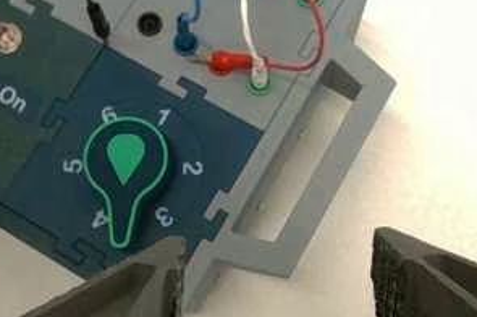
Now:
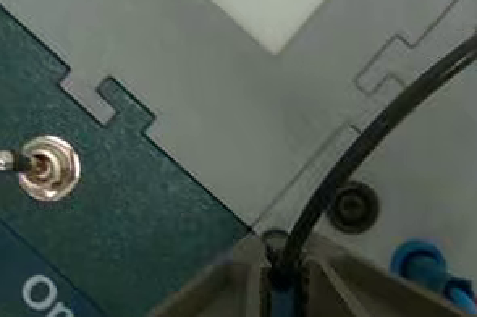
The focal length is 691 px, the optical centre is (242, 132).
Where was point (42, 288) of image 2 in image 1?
[9, 93]
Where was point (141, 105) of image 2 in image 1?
[47, 3]
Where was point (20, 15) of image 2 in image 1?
out of view
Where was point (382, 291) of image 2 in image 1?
on the gripper
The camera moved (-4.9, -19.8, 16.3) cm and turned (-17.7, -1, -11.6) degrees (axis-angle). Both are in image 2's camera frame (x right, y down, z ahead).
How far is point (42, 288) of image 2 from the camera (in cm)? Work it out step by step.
Same point in image 1: (9, 93)
Lens distortion: small
Without the rotation = (9, 93) rotated by (17.7, 1, 11.6) degrees = (41, -180)
Disparity in y = -180 - 288 = -468 px
Pixels from centre = -180 - 132 = -312 px
Depth = (focal length · move down - pixels from centre · move ahead) / disparity = (691 · (-19.8) - (-312) · 16.3) / (-468) = (-13681.8 - (-5085.6)) / (-468) = -8596.2 / (-468) = 18.4 cm
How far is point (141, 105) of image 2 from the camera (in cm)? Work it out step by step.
Same point in image 1: (47, 3)
Lens distortion: small
Without the rotation = (47, 3) rotated by (17.7, 1, 11.6) degrees = (93, -279)
Disparity in y = -279 - 105 = -384 px
Pixels from centre = -279 - 132 = -411 px
Depth = (focal length · move down - pixels from centre · move ahead) / disparity = (691 · (-19.8) - (-411) · 16.3) / (-384) = (-13681.8 - (-6699.3)) / (-384) = -6982.5 / (-384) = 18.2 cm
